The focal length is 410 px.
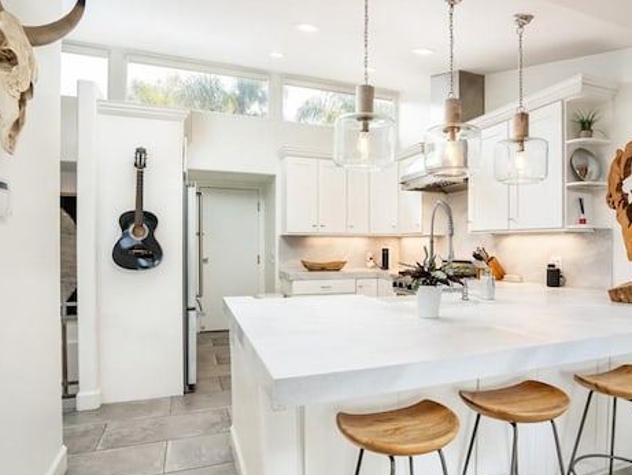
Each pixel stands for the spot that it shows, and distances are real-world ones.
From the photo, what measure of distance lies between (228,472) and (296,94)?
4.18m

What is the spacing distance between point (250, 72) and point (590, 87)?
142 inches

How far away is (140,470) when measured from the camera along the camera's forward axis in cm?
241

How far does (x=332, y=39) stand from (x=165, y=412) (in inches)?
134

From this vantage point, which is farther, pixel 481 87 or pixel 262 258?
pixel 262 258

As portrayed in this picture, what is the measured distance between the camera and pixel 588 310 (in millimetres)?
2011

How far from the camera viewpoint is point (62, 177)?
4064mm

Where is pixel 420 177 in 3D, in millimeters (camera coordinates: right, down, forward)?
(1065, -602, 4058)

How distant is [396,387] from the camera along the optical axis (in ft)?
3.91

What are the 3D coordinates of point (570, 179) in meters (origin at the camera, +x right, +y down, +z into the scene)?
(1.89, -0.43, 2.86)

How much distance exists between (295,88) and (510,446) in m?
4.48

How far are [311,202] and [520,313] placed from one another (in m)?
3.12

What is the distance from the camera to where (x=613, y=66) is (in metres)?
2.84

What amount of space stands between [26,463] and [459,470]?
1.89 m

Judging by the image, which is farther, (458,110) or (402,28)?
(402,28)

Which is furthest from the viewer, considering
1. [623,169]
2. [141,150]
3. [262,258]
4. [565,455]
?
[262,258]

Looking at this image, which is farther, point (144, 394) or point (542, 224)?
point (144, 394)

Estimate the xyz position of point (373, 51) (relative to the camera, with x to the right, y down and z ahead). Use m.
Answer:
(0.55, -1.72, 3.78)

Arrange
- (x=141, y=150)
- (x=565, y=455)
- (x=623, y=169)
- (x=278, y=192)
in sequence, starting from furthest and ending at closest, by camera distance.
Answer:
(x=278, y=192) → (x=141, y=150) → (x=623, y=169) → (x=565, y=455)

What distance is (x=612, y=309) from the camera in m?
2.05

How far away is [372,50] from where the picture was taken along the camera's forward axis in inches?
148

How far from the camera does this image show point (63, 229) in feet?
12.6

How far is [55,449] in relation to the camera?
2266 mm
